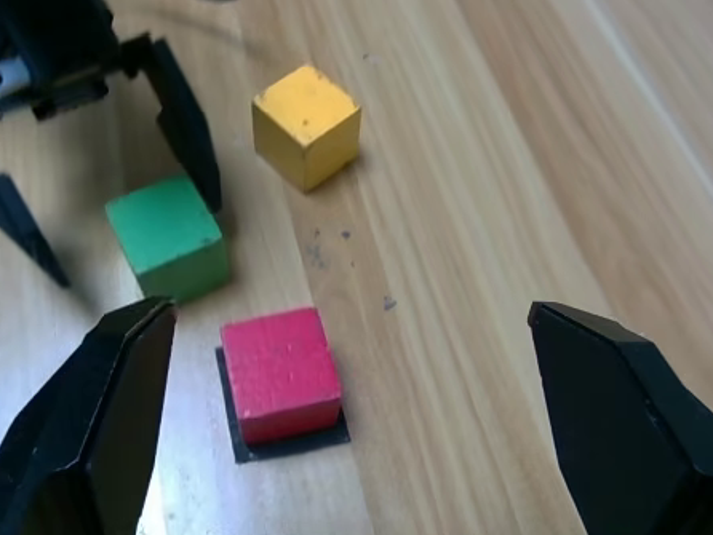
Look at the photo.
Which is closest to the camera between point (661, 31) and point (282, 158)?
point (282, 158)
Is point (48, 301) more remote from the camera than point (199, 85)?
No
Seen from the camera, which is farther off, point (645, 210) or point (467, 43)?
point (467, 43)
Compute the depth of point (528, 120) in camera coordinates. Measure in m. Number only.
0.370
